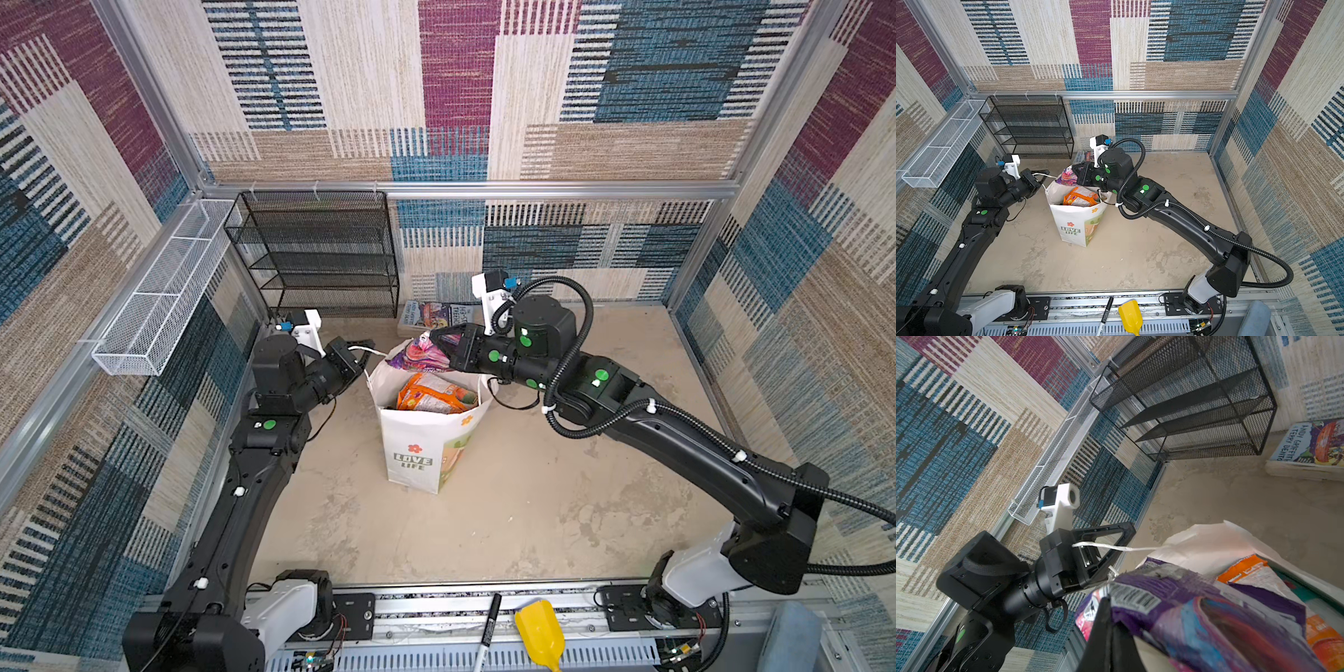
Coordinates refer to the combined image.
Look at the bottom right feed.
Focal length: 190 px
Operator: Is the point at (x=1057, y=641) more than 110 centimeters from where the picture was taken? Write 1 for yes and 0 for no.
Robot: 0
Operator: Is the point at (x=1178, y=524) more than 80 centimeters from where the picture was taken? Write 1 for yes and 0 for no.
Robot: 0
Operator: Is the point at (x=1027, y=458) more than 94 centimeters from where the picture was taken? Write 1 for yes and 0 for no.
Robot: 0
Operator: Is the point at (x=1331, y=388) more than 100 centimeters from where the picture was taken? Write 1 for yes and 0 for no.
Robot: 0
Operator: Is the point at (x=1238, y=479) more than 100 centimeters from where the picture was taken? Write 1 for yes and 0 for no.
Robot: 0
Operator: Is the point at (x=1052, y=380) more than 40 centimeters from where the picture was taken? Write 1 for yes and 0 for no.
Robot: 1
